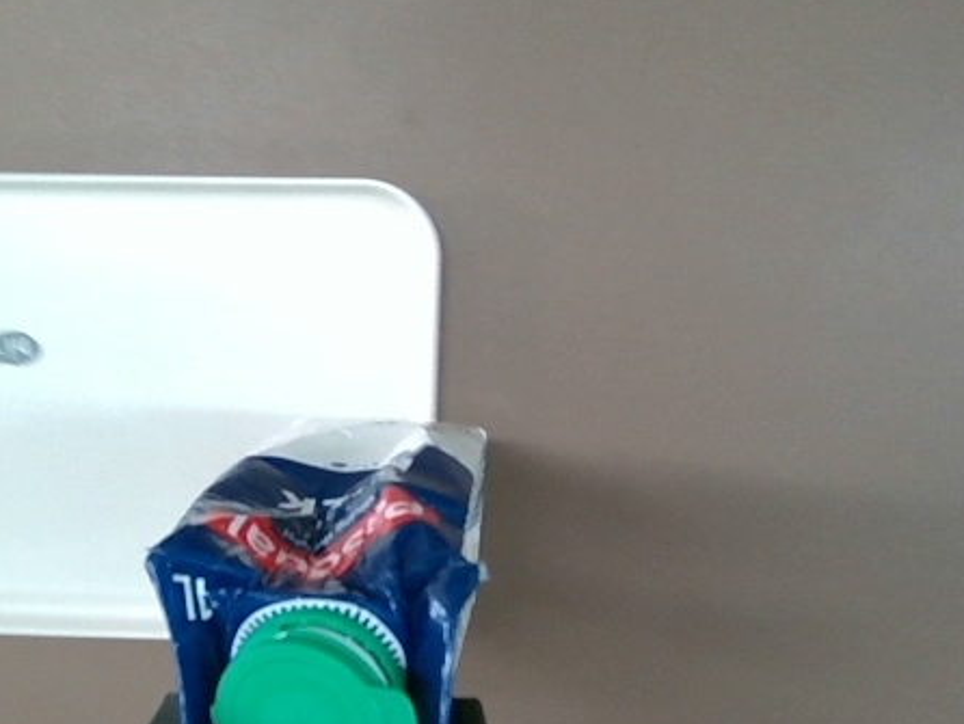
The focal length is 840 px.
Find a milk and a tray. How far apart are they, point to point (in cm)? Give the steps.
Milk: pixel (320, 658), depth ≈ 12.5 cm
Tray: pixel (115, 485), depth ≈ 41.7 cm
Gap across the image ≈ 12.4 cm
Depth gap = 41.7 − 12.5 = 29.2 cm
Total distance = √(gap across the image² + depth gap²) = √(12.4² + 29.2²) = 31.7 cm
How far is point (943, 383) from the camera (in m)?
0.397
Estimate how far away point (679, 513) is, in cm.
41.2
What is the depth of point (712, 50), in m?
0.374
